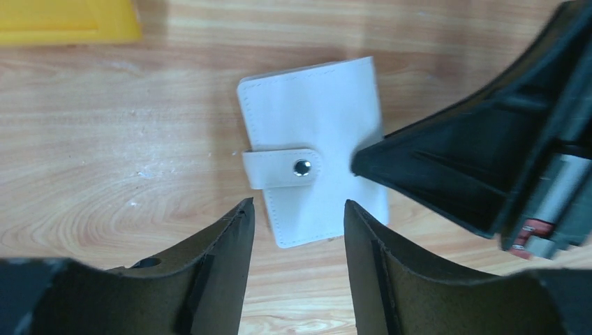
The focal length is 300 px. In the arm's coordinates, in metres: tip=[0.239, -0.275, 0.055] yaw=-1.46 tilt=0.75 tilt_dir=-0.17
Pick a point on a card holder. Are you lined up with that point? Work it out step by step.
Card holder: pixel (309, 106)
Spot straight below the gripper: (284, 190)
Error right in the image: about 0.012 m
Error up in the image: about 0.049 m
Image right, in the arm's axes = (cos(yaw), sin(yaw)) = (cos(-1.46), sin(-1.46)) = (0.111, -0.994)
Image up, in the arm's axes = (-sin(yaw), cos(yaw)) = (0.994, 0.111)
Move = error right * image right + error up * image up = 0.012 * (0.111, -0.994) + 0.049 * (0.994, 0.111) = (0.050, -0.006) m
New position = tip + move = (0.239, -0.275) + (0.050, -0.006) = (0.289, -0.281) m
Length of the move = sqrt(0.050^2 + (-0.006)^2) = 0.050 m
Lined up (within 0.02 m)? 0.050 >= 0.02, so no
